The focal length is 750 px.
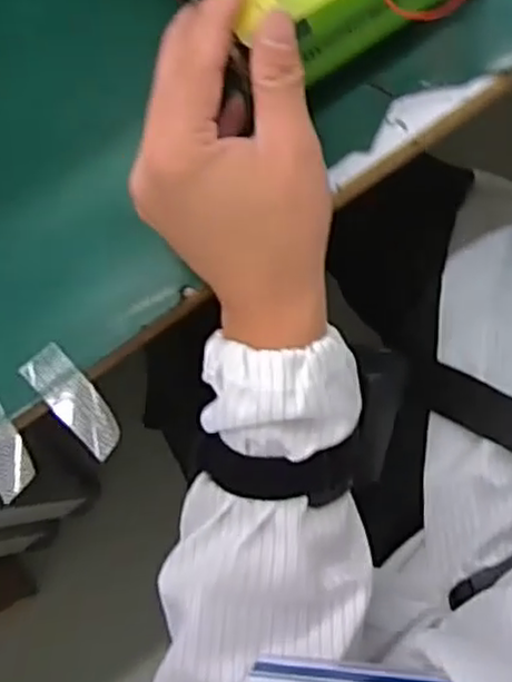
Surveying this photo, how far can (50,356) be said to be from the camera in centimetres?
37.4

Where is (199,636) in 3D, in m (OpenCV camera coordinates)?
(-0.022, 0.124, 0.340)

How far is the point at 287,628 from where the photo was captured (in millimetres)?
352

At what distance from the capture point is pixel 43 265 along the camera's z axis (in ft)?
1.789

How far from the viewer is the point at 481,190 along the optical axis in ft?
1.896

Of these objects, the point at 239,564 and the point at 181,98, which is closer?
the point at 181,98

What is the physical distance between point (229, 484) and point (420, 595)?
0.580 ft

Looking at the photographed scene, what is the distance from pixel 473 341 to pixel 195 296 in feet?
0.710

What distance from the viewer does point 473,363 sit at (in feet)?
1.609

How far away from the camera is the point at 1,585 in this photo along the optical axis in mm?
1011

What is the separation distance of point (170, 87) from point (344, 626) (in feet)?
0.818

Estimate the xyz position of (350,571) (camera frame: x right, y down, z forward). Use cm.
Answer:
(4.4, 10.4, 35.6)

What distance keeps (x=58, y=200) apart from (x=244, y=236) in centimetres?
26.7

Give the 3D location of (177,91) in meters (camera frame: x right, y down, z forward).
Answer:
(-0.032, -0.104, 0.306)

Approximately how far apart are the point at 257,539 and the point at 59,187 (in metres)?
0.299

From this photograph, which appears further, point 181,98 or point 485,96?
point 485,96

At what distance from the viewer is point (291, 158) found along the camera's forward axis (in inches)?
11.96

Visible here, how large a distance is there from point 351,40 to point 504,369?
0.773ft

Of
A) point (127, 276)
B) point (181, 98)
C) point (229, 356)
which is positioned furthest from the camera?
point (127, 276)

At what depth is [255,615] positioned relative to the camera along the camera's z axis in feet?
1.143

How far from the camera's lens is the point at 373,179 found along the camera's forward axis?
1.249ft

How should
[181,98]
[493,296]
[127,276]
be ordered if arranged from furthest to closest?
[127,276] → [493,296] → [181,98]
